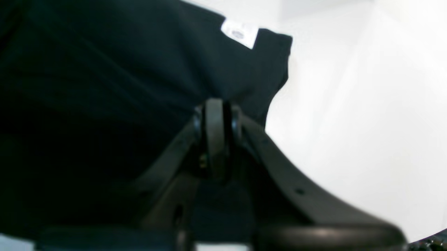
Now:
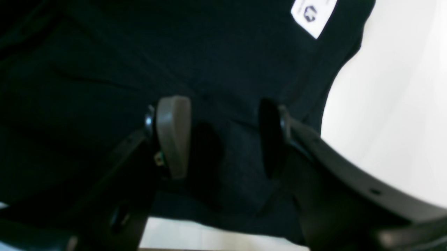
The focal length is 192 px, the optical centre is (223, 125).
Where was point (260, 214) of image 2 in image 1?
[215, 226]
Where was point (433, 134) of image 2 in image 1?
[362, 139]
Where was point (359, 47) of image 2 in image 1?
[287, 80]
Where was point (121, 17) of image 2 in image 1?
[81, 76]
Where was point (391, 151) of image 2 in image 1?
[328, 157]
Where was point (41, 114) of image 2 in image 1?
[15, 162]
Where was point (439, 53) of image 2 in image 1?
[355, 74]
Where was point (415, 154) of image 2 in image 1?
[350, 158]
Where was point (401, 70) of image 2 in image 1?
[324, 91]
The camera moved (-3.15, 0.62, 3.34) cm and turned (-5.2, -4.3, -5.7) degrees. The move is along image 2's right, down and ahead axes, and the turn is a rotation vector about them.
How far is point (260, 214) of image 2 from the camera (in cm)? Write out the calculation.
In image 1: (215, 226)
Lens distortion: small
Without the rotation = (215, 226) rotated by (5.2, 4.3, 5.7) degrees = (221, 204)
Shift in x = 221 − 260 = -39 px
Pixels from centre = 221 − 223 = -2 px
Depth = (focal length × move right − pixels from centre × move ahead) / shift = (192 × (-3.15) − (-2) × 3.34) / (-39) = (-604.8 − (-6.68)) / (-39) = -598.12 / (-39) = 15.3 cm
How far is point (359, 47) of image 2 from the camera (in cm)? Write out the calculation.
In image 1: (287, 80)
Lens distortion: small
Without the rotation = (287, 80) rotated by (5.2, 4.3, 5.7) degrees = (311, 67)
Shift in x = 311 − 359 = -48 px
Pixels from centre = 311 − 223 = 88 px
Depth = (focal length × move right − pixels from centre × move ahead) / shift = (192 × (-3.15) − 88 × 3.34) / (-48) = (-604.8 − 293.92) / (-48) = -898.72 / (-48) = 18.7 cm
